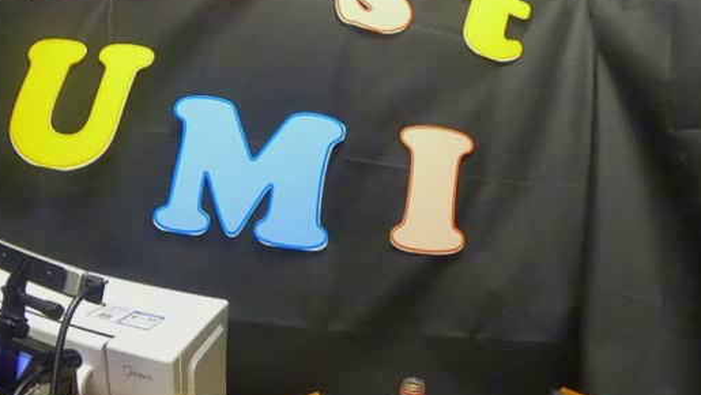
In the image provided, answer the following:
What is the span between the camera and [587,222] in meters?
0.806

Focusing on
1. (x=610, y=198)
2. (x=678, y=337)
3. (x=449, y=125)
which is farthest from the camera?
(x=449, y=125)

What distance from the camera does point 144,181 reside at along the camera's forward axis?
813 millimetres

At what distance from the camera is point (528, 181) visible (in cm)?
89.3

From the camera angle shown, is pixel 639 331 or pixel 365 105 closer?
pixel 639 331

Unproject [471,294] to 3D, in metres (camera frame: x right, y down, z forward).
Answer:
(0.249, 0.232, 0.861)

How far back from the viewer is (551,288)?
843mm

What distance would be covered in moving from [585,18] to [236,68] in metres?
0.867

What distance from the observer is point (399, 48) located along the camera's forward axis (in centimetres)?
91.9

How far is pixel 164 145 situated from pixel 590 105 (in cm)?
92.5

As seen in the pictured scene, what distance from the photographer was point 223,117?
84.7cm

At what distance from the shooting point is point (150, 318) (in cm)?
51.8

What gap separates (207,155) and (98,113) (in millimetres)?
281

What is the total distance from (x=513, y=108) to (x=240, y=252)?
69.0cm

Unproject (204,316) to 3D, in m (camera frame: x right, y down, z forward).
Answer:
(-0.215, 0.187, 0.581)

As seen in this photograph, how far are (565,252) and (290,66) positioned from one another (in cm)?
74.3

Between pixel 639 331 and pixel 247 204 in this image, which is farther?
pixel 247 204

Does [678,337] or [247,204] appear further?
[247,204]

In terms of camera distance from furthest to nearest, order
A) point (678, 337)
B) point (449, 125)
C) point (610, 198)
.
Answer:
point (449, 125) → point (610, 198) → point (678, 337)

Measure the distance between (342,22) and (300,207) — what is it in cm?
47.3

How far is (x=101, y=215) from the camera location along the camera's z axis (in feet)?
2.606

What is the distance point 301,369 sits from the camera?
81.4 cm

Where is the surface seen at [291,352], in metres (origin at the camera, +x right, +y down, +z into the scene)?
(-0.127, 0.344, 0.816)
